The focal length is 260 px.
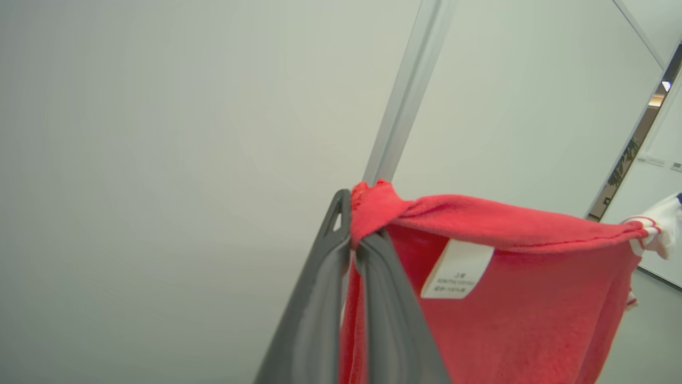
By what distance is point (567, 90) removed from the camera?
0.696 metres

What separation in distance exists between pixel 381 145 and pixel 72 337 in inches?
25.50

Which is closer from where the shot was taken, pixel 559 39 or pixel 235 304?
pixel 235 304

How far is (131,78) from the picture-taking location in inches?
12.75

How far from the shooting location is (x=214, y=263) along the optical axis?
469 millimetres

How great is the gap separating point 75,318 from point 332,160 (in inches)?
19.93

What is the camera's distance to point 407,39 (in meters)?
0.462

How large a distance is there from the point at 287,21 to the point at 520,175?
2.455 ft

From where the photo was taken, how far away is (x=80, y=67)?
29.8cm

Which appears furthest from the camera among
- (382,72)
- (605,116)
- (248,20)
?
(605,116)

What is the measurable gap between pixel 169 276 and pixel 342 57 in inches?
18.69

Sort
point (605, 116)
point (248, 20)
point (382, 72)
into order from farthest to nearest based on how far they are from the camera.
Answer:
point (605, 116)
point (382, 72)
point (248, 20)

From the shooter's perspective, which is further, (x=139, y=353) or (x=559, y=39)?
(x=559, y=39)

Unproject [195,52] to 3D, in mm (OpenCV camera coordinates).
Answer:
(-194, -177, 342)

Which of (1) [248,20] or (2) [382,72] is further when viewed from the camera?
(2) [382,72]

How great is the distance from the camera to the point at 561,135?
2.494ft

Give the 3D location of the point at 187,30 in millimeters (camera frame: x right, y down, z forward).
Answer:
(-198, -200, 329)

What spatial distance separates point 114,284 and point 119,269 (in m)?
0.031

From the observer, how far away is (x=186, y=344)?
51.0cm

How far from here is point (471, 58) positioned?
537 mm

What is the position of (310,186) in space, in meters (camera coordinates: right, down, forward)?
(-0.056, 0.003, 0.490)

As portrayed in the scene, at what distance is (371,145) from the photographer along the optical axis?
51.5 centimetres

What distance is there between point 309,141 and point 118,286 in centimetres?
39.8
